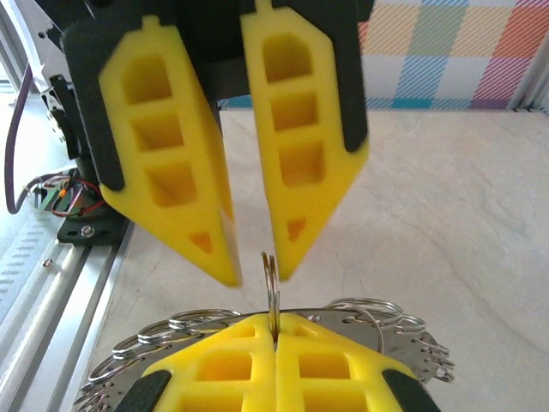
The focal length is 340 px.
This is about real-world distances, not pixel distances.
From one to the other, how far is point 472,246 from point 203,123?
0.396m

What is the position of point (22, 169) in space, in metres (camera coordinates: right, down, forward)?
(-0.349, -0.053, 0.469)

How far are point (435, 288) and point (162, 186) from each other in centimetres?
33.5

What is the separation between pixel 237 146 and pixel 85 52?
46.0cm

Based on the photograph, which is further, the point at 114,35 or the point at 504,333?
the point at 504,333

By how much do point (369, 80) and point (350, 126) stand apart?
0.679 metres

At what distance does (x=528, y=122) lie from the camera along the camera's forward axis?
2.031 feet

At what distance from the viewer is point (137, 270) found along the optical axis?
1.140ft

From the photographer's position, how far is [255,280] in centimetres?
34.3

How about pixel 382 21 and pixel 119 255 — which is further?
pixel 382 21

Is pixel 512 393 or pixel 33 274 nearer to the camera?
pixel 512 393

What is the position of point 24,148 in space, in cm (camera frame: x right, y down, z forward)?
(-37.5, -9.0, 50.9)

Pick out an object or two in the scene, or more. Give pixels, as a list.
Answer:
- keys [403,348]
- keyring [271,287]

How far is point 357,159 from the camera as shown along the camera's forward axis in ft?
0.255

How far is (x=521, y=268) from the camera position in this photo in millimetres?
363

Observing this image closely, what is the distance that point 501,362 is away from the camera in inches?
11.27

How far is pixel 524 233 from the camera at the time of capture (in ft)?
1.322

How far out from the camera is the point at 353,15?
7.3cm
